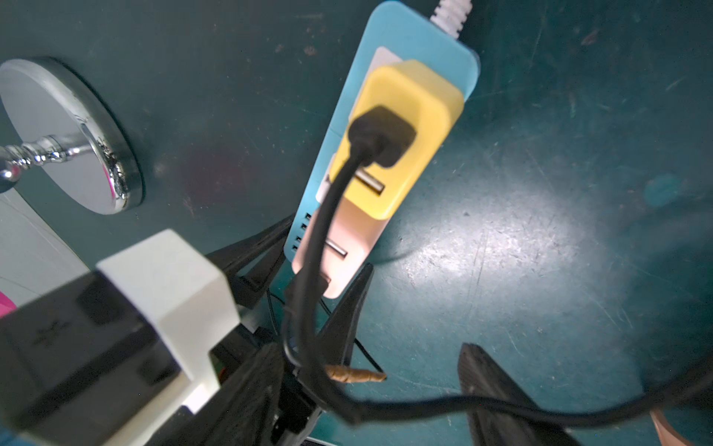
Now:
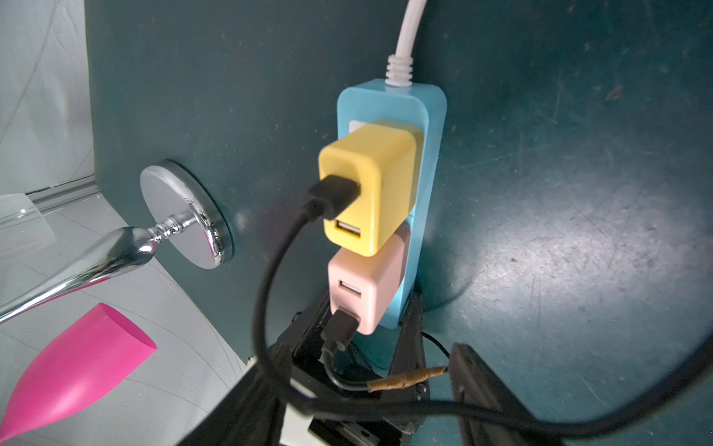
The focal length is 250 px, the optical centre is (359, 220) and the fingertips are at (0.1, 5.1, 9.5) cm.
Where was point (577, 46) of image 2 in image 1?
out of view
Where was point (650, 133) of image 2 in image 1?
[610, 86]
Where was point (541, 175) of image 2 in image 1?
[508, 122]
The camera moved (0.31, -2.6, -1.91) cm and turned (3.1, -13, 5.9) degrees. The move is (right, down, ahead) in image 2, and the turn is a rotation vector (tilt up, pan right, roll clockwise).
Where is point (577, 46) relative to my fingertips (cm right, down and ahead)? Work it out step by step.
In image 1: out of view, so can't triangulate
Depth ≈ 9.9 cm
Right of the camera ≈ 8.7 cm
Down from the camera ≈ -6.4 cm
From the fingertips = (right, down, depth) - fingertips = (8.7, -6.4, 9.9) - (0.1, 5.1, 9.5) = (8.6, -11.5, 0.4) cm
Between the fingers? no
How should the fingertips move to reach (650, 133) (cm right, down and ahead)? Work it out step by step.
In image 1: (610, 86)
Lens distortion: small
Without the rotation = (610, 86) rotated by (-3.1, 13, -5.9) degrees = (725, 29)
Shift in y = 29 - 133 = -104 px
Pixels from centre = 29 - 220 = -191 px
Depth = (focal length · move down - pixels from centre · move ahead) / shift = (250 · (-2.6) - (-191) · (-1.91)) / (-104) = (-650 - 364.81) / (-104) = -1014.81 / (-104) = 9.8 cm
Right of the camera ≈ 11.5 cm
Down from the camera ≈ -3.2 cm
From the fingertips = (right, down, depth) - fingertips = (11.5, -3.2, 9.8) - (0.1, 5.1, 9.5) = (11.4, -8.3, 0.3) cm
Between the fingers? no
